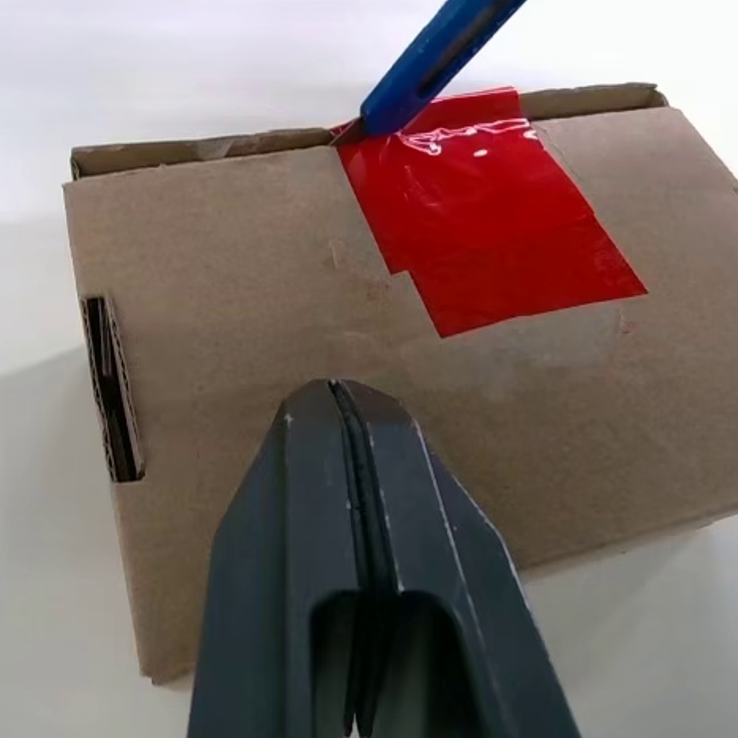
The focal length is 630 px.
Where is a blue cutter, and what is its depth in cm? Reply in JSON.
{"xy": [482, 3], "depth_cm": 12.2}
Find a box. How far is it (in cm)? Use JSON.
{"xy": [598, 425], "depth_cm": 10.4}
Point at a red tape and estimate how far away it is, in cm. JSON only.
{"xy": [471, 209], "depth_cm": 12.6}
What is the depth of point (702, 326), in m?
0.115
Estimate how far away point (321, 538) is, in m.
0.060
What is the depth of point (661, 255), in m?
0.124
